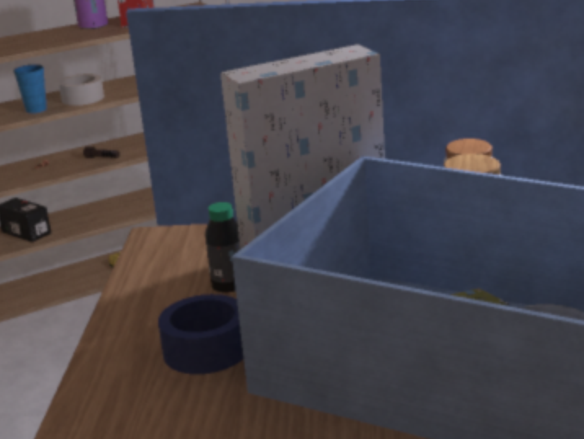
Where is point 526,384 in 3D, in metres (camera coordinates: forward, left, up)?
(1.020, -0.223, -0.157)

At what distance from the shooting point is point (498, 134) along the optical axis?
176.1cm

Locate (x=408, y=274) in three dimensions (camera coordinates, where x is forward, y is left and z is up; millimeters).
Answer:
(1406, -152, -72)

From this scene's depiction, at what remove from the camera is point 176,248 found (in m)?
1.568

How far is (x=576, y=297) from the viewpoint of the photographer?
4.235 feet

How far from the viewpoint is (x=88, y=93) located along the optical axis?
8.860ft

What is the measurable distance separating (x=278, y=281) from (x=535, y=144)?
78.3 centimetres

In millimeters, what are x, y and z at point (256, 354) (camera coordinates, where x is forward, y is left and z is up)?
(1186, 37, -147)

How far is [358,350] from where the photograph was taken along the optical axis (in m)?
1.110

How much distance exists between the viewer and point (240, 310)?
117.2 cm

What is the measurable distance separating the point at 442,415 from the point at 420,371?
5.2 centimetres

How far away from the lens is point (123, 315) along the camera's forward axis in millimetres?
1403

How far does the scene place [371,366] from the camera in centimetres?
111.0

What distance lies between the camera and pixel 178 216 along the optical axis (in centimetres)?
186.2
